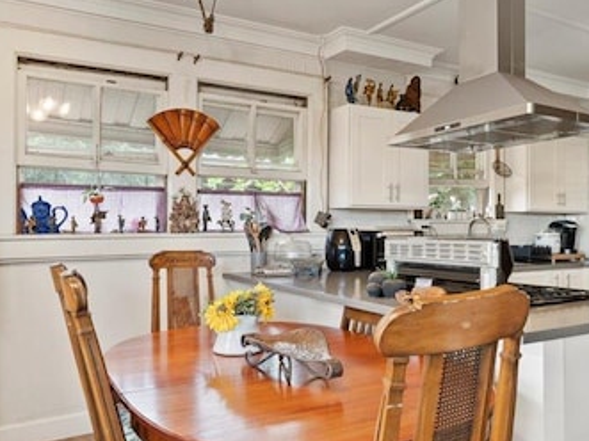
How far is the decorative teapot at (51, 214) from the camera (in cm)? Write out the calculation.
Edges: (39, 196), (39, 234)
True size ≈ 22.0 cm
Size in pixels = 234 − 196 = 38 px
Focal length ≈ 560 px
Depth = focal length × true size ÷ size in pixels = 560 × 22.0 ÷ 38 = 324.2 cm
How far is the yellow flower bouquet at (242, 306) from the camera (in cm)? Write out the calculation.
Edges: (203, 319), (274, 297)
True size ≈ 25.2 cm
Size in pixels = √((274 − 203)² + (319 − 297)²) = 74 px
Depth = focal length × true size ÷ size in pixels = 560 × 25.2 ÷ 74 = 190.7 cm
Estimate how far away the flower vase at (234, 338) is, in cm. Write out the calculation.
Edges: (213, 352), (257, 317)
True size ≈ 19.5 cm
Size in pixels = √((257 − 213)² + (352 − 317)²) = 56 px
Depth = focal length × true size ÷ size in pixels = 560 × 19.5 ÷ 56 = 195.0 cm
